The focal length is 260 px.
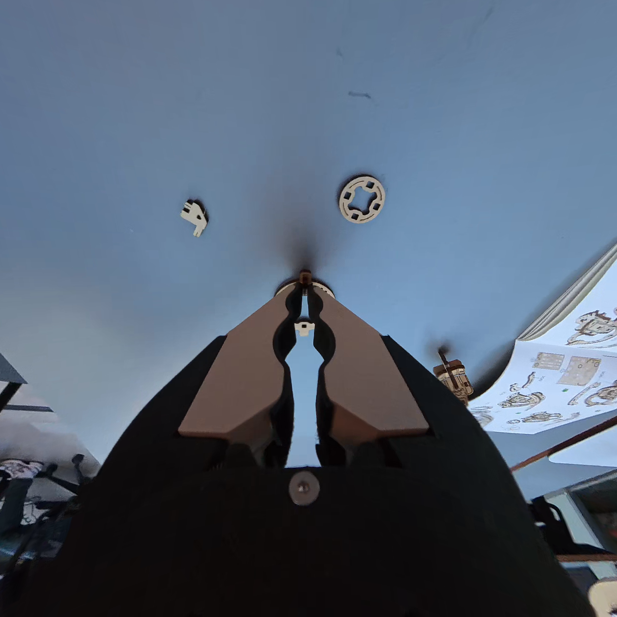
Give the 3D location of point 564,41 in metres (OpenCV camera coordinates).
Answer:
(0.091, -0.094, 0.091)

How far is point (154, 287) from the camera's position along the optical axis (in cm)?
15.8

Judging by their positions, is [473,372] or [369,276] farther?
[473,372]

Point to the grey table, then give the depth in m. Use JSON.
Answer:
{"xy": [300, 100], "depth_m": 0.101}

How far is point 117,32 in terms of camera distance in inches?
3.45

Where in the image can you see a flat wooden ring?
(325, 287)

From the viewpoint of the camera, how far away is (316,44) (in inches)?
3.57

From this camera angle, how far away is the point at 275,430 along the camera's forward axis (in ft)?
0.24

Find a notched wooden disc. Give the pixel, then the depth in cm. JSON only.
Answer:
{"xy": [362, 199], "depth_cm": 12.6}

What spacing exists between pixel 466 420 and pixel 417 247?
102mm

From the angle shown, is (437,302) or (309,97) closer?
(309,97)

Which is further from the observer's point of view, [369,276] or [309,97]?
[369,276]

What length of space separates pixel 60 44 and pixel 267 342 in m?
0.12

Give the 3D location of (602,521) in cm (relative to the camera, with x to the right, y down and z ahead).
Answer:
(360.3, 261.4, 317.4)

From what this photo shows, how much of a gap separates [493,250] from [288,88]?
132 millimetres

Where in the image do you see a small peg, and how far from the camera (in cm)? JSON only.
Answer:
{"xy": [304, 276], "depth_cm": 15.0}

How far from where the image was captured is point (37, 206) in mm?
125

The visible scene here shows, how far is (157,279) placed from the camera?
0.15m

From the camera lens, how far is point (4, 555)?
1.79m

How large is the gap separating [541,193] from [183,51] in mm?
165

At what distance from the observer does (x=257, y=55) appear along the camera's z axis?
9.2 cm
